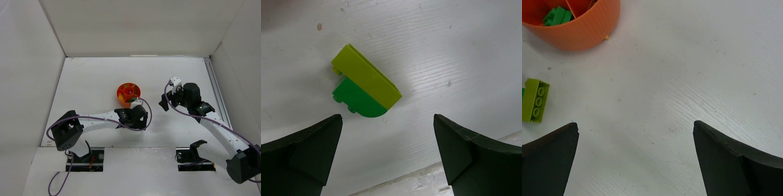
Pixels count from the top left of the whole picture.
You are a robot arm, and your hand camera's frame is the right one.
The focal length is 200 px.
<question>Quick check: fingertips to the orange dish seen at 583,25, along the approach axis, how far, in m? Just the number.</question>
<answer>0.146</answer>
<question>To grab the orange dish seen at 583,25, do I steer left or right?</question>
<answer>left</answer>
